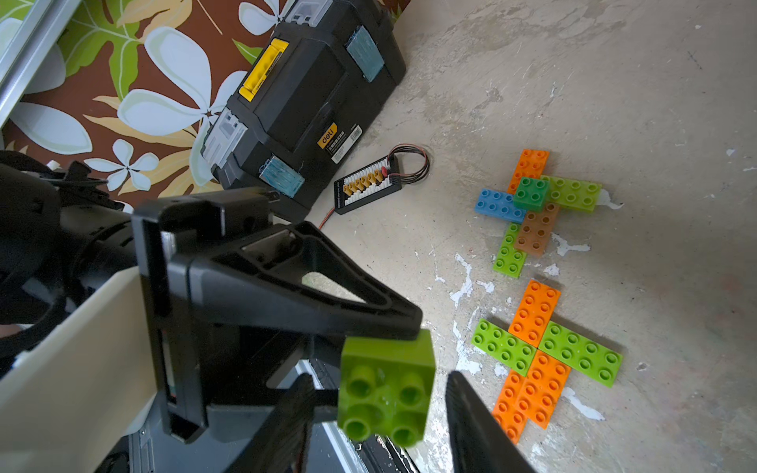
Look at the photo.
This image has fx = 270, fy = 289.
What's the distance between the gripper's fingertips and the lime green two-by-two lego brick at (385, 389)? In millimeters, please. 7 mm.
